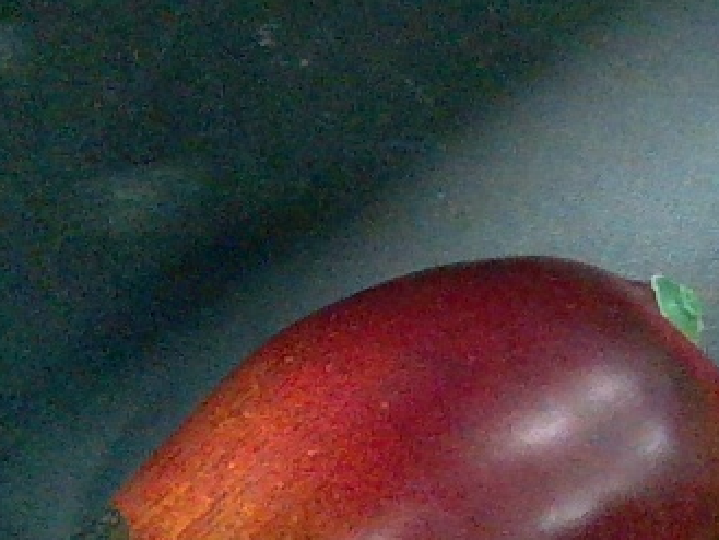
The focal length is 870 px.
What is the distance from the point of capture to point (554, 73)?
15.8cm

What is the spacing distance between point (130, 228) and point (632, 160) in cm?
9.3

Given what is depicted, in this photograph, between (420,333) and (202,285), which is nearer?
(420,333)

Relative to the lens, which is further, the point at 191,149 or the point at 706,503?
the point at 191,149

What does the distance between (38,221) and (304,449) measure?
0.313 feet

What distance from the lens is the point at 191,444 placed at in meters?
0.106

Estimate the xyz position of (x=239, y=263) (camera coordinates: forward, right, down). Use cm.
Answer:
(16.3, -2.2, -0.1)

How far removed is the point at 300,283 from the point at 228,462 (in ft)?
0.213

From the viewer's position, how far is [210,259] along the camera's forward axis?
16.4 cm

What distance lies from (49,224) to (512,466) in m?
0.111

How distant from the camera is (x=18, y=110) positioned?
0.566ft

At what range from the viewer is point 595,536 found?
0.091 meters

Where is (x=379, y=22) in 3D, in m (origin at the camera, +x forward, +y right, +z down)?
(0.166, 0.004, -0.045)

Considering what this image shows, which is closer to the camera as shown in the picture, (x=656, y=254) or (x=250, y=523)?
(x=250, y=523)

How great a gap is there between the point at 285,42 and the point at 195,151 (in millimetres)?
26

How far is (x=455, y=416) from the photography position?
0.094 m

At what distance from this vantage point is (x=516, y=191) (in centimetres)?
15.7

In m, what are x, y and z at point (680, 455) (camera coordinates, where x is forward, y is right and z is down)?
(0.094, 0.036, 0.021)

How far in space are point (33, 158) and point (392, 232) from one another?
0.229 ft

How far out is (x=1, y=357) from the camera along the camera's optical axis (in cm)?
16.6

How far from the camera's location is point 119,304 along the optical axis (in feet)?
0.541
